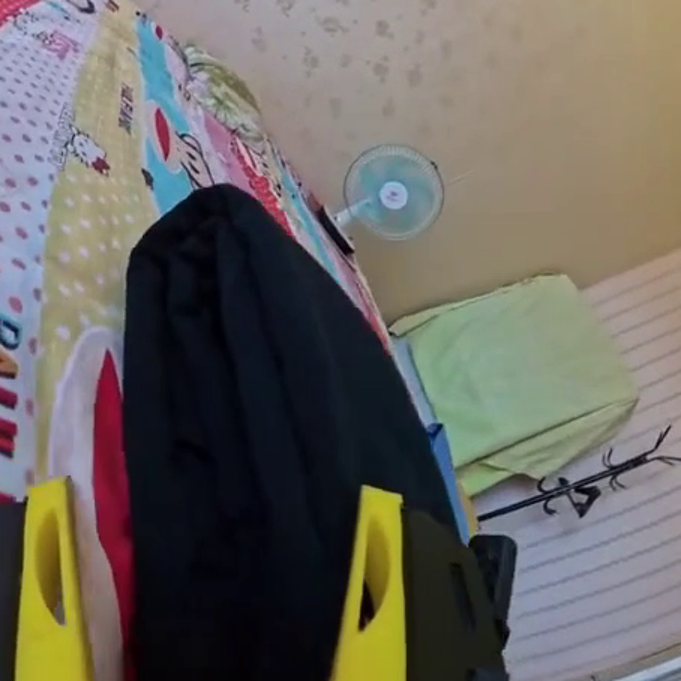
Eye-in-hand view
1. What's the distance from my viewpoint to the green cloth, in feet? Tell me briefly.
About 7.4 ft.
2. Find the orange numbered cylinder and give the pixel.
I don't see any orange numbered cylinder in this image.
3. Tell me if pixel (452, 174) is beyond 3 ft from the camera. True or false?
True
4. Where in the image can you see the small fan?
(390, 194)
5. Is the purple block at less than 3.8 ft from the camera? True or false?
I don't see the purple block anywhere in the frame.
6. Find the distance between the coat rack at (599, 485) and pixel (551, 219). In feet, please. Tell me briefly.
~4.6 ft
